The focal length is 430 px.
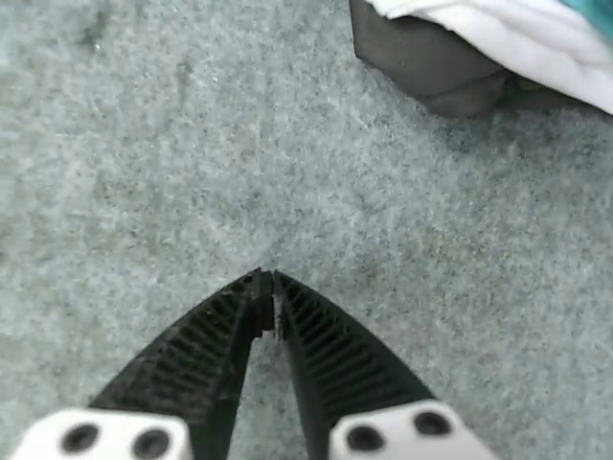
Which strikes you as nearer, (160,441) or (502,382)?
(160,441)

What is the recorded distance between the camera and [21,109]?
0.14 meters

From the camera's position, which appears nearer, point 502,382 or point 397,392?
point 397,392

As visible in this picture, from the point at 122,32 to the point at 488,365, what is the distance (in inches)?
6.94

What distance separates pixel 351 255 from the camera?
0.16m

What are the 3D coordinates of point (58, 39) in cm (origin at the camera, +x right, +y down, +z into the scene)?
(-8.1, -6.2, 14.6)

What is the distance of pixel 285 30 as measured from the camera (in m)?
0.15

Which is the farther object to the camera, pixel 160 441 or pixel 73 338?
pixel 73 338

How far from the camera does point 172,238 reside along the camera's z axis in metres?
0.15

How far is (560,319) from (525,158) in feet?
0.20

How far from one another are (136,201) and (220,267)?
3.6 centimetres

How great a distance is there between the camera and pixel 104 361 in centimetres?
14.7

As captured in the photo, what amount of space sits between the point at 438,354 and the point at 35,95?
0.17m

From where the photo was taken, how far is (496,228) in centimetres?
16.4

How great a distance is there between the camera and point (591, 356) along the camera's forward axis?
166 mm

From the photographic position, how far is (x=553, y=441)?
0.537 ft

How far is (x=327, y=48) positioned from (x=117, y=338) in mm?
125

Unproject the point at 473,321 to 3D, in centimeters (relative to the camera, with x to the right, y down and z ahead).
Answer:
(6.4, 3.6, 16.2)

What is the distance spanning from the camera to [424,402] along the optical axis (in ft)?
0.27

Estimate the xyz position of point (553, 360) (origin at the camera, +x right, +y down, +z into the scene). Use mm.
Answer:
(95, 51, 165)

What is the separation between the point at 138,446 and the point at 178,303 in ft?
0.26
